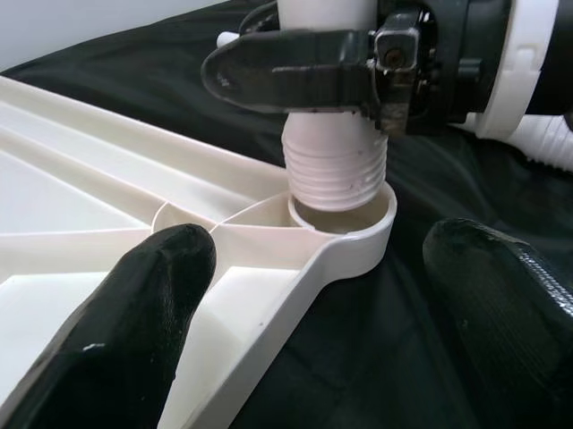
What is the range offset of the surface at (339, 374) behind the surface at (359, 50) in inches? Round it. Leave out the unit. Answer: 2
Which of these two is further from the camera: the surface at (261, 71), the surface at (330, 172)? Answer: surface at (330, 172)
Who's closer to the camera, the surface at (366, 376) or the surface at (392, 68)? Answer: surface at (392, 68)
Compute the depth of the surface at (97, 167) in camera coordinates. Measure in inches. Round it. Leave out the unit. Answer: 10
